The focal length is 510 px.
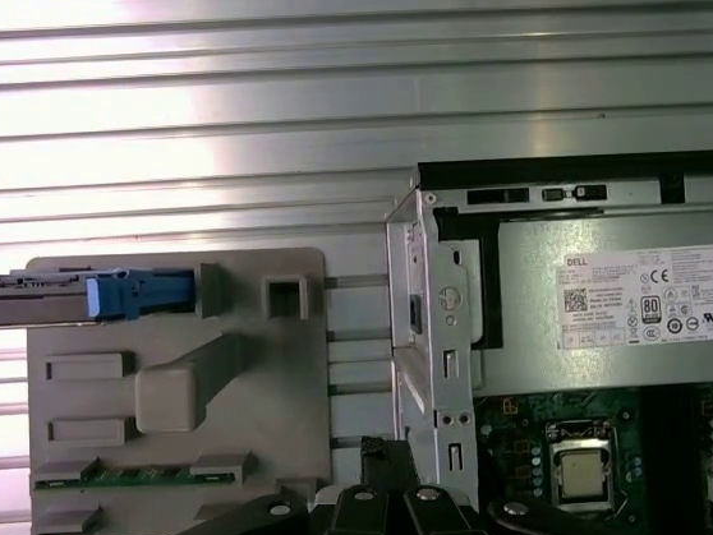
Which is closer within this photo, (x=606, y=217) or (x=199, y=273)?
(x=606, y=217)

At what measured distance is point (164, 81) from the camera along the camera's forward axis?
375 mm

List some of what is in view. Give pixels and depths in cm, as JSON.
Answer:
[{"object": "power supply", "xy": [527, 332], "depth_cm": 22.1}]

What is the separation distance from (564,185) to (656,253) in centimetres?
5.5

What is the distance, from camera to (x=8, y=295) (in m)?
0.219

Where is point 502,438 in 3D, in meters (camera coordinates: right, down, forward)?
(0.104, 0.121, 0.359)

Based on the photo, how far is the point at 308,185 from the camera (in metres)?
0.378

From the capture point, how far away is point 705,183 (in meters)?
0.214

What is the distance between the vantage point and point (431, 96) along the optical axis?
0.380m

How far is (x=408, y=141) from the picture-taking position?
38.0 centimetres

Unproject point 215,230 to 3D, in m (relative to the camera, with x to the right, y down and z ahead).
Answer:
(-0.105, -0.028, 0.376)

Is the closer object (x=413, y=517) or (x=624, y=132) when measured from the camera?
(x=413, y=517)

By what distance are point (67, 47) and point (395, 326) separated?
1.058 ft

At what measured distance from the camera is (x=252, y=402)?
36.9 centimetres

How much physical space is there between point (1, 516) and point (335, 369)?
0.268m

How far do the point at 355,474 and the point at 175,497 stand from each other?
0.132 m

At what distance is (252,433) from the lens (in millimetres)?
368

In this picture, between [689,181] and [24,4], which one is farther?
[24,4]
